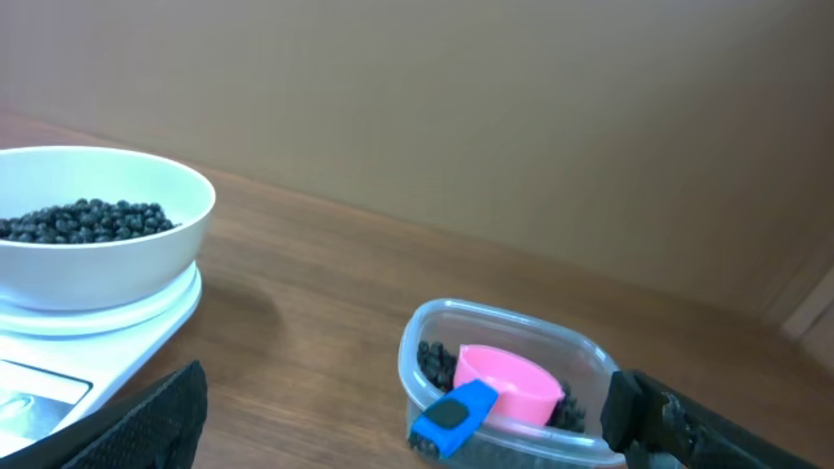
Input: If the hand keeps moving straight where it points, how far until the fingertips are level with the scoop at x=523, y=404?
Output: Approx. 12.5 cm.
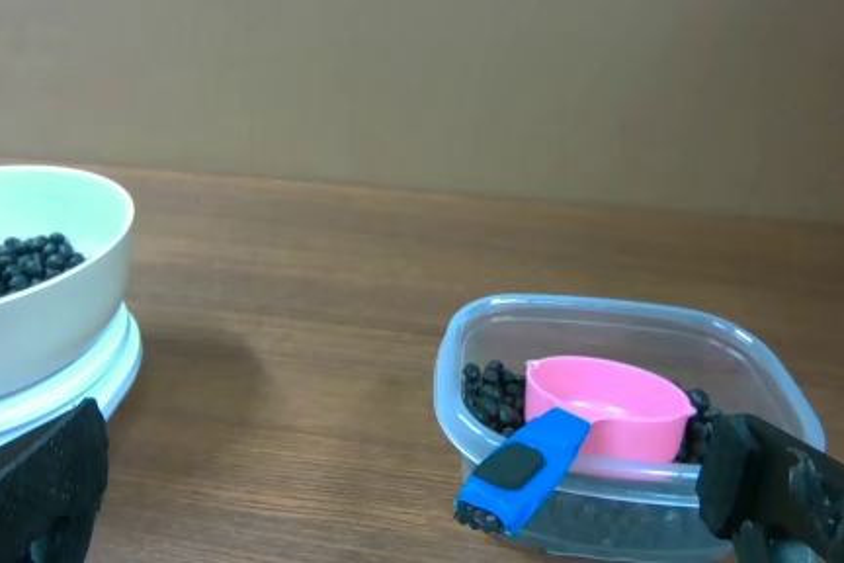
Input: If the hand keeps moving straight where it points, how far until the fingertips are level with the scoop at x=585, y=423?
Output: Approx. 12.2 cm.
